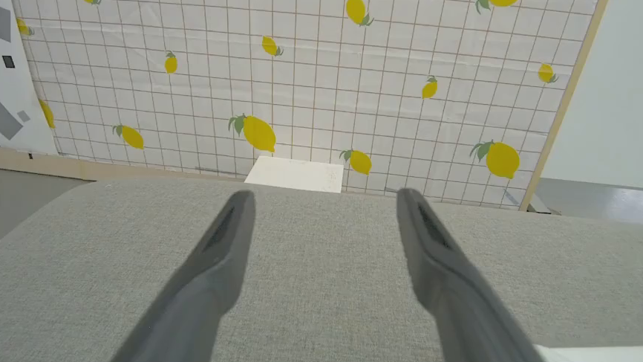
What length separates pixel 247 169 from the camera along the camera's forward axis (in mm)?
967

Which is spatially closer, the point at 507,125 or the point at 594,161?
the point at 507,125

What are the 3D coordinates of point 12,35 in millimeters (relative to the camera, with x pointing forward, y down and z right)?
(823, -350, -741)

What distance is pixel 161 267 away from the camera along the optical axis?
0.921ft

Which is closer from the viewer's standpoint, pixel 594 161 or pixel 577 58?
pixel 577 58

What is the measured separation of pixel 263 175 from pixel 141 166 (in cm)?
37.8

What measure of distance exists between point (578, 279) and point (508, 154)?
64.1 centimetres

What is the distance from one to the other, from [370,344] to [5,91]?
1.142 metres

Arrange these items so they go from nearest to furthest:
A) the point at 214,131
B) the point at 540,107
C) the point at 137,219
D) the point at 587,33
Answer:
the point at 137,219, the point at 587,33, the point at 540,107, the point at 214,131

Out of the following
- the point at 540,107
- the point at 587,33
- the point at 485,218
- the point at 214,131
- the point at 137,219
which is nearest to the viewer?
the point at 137,219

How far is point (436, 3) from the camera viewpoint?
2.400 ft

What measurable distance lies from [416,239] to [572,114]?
1129mm

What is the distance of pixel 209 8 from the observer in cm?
77.1

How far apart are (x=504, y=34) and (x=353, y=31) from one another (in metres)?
0.309

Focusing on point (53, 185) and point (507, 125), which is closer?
point (507, 125)

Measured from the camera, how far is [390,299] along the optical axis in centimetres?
26.8

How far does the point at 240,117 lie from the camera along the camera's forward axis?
0.894 m

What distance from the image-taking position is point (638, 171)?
106.5 cm

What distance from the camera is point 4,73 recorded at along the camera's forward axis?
0.876 m

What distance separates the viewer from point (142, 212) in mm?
349

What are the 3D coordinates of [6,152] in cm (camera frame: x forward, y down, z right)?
(101.3, -8.3, -92.2)

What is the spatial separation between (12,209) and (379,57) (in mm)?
1010

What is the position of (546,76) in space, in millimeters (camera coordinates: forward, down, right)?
(781, -223, 482)
